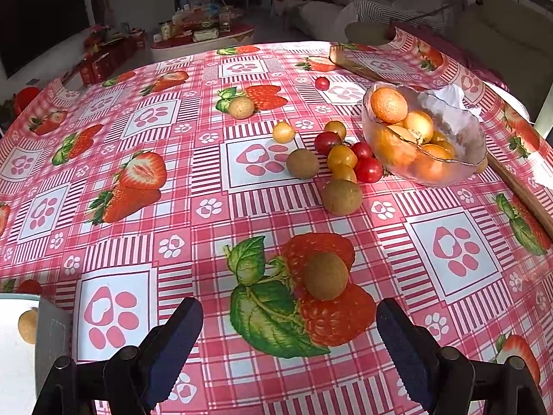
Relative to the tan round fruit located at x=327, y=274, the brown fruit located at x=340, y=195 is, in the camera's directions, 1.4 centimetres to the right, 4.6 centimetres up and 3.2 centimetres forward.
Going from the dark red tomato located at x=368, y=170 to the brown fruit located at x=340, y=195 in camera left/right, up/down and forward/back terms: 2.8 centimetres to the left, 2.4 centimetres down and 2.4 centimetres back.
